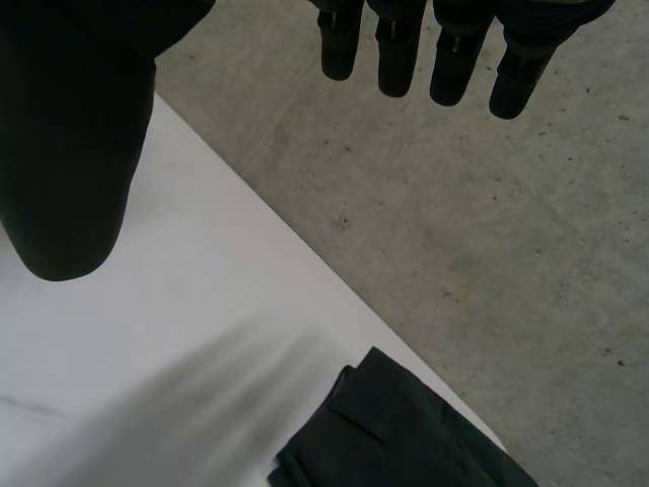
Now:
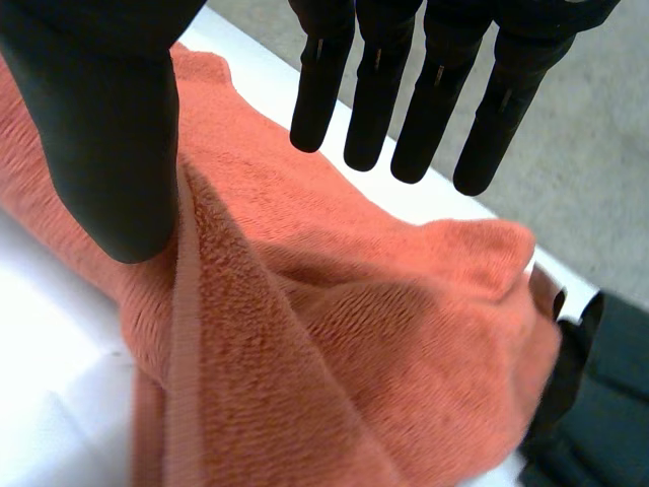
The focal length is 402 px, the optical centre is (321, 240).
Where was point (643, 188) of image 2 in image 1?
[435, 267]
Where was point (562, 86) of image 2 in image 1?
[388, 183]
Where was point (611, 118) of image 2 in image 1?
[418, 213]
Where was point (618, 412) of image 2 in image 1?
[331, 431]
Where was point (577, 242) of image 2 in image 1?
[392, 303]
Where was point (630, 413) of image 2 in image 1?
[338, 431]
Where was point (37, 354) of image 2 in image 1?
out of view
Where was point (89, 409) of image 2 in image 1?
out of view
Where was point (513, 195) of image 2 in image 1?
[350, 260]
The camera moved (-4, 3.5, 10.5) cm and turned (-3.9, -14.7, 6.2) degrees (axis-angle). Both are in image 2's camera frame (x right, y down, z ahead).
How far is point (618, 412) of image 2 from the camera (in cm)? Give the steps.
In image 1: (331, 431)
Lens distortion: small
With the camera's turn undone = (331, 431) rotated by (3.9, 14.7, -6.2) degrees = (455, 398)
Disparity in x = 455 − 618 = -163 px
Pixels from centre = 455 − 321 = 134 px
Depth = (focal length × move right − pixels from centre × move ahead) ÷ disparity = (402 × (-4) − 134 × 10.5) ÷ (-163) = (-1608 − 1407) ÷ (-163) = -3015 ÷ (-163) = 18.5 cm
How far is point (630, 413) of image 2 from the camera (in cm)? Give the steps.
In image 1: (338, 431)
Lens distortion: small
With the camera's turn undone = (338, 431) rotated by (3.9, 14.7, -6.2) degrees = (463, 398)
Disparity in x = 463 − 630 = -167 px
Pixels from centre = 463 − 321 = 142 px
Depth = (focal length × move right − pixels from centre × move ahead) ÷ disparity = (402 × (-4) − 142 × 10.5) ÷ (-167) = (-1608 − 1491) ÷ (-167) = -3099 ÷ (-167) = 18.6 cm
